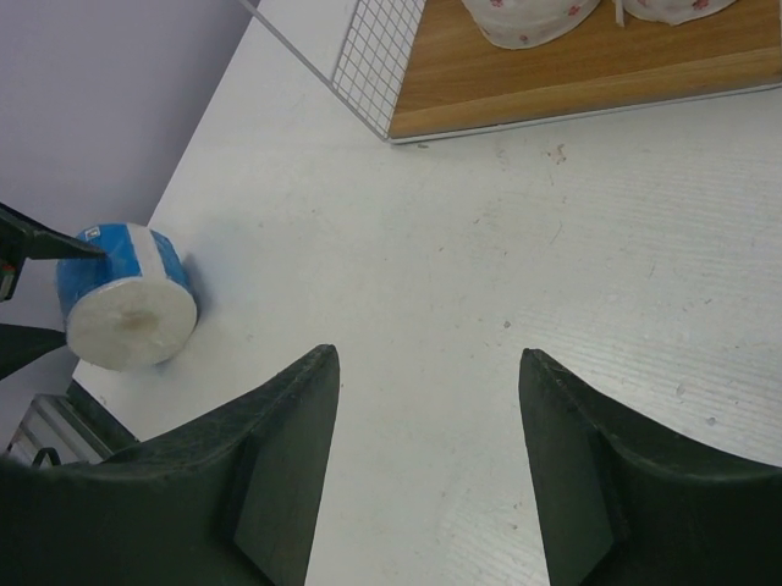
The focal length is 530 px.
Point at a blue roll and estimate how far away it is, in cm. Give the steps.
Position in the image: (125, 310)
Edges: (111, 224), (140, 366)
Size in the image = √((140 − 111)² + (366 − 224)²) = 145 px
Physical size ≈ 14.2 cm
Distance from the camera = focal length × physical size / size in the image = 530 × 14.2 / 145 = 51.9 cm
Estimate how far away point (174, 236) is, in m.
0.620
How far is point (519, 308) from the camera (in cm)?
34.9
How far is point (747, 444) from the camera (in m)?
0.258
